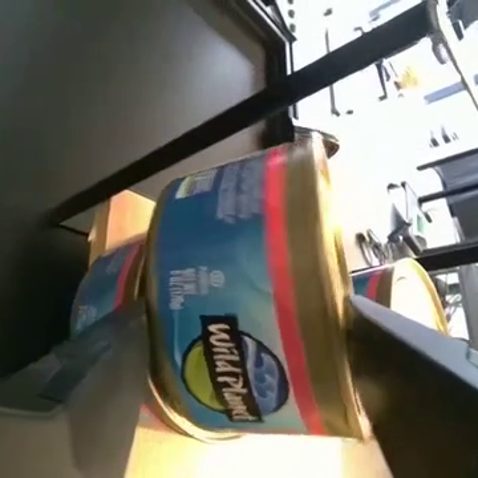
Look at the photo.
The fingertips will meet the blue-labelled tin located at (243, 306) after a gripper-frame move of 4 millimetres left, 8 millimetres up and 10 millimetres back.
